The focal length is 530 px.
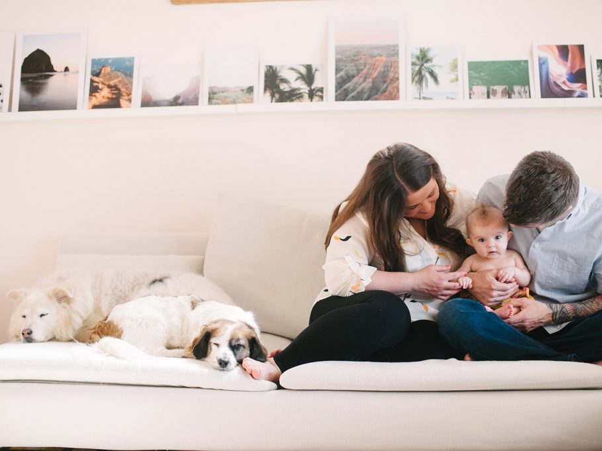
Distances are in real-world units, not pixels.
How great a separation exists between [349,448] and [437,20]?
2.20 m

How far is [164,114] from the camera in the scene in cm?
282

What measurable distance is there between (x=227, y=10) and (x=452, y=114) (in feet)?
4.34

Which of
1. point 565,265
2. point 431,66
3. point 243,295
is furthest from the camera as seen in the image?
point 431,66

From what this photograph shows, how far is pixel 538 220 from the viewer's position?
5.04 feet

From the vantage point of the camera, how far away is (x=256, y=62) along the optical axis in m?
2.80

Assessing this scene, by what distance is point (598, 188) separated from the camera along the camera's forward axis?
102 inches

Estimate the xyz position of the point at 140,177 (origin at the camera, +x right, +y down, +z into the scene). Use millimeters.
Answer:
(-869, -258, 2869)

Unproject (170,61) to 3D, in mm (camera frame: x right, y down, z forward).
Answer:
(-710, -889, 2879)

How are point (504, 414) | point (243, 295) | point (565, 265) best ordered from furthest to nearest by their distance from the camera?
point (243, 295)
point (565, 265)
point (504, 414)

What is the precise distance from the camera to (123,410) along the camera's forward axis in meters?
1.44

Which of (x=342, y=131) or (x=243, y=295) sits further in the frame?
(x=342, y=131)

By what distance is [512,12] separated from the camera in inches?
106

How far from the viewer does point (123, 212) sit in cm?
286

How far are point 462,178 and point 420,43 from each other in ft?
2.40

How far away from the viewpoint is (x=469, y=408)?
1.37m

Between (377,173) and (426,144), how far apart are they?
99 cm

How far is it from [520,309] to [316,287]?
0.83 metres

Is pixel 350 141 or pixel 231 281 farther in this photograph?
pixel 350 141

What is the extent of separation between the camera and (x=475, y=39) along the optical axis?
2703mm

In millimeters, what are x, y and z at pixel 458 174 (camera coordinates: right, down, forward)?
(797, -258, 2667)

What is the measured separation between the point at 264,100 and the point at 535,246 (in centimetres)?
161

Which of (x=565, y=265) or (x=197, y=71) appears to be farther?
(x=197, y=71)
